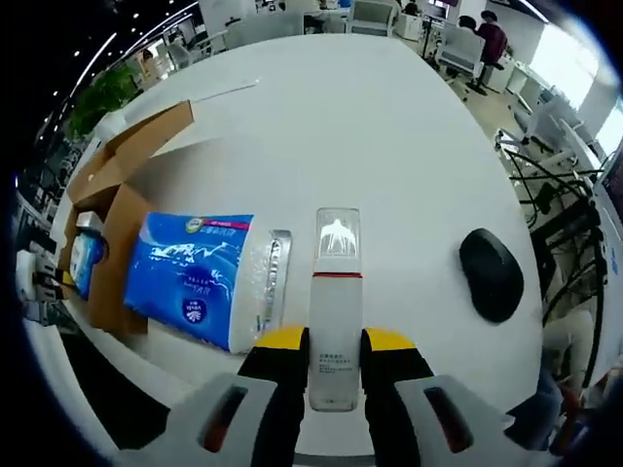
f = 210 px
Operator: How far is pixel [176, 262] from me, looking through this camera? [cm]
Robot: approx. 11.9 cm
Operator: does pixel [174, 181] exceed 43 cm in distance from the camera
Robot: no
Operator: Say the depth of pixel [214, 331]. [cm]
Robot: approx. 10.6 cm
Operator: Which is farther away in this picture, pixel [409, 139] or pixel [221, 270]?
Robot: pixel [409, 139]
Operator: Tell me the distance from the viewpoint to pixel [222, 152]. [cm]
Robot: approx. 25.2 cm
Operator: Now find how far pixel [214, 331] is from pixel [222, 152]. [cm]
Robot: approx. 24.8 cm
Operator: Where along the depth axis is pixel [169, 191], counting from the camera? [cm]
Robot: approx. 23.4 cm
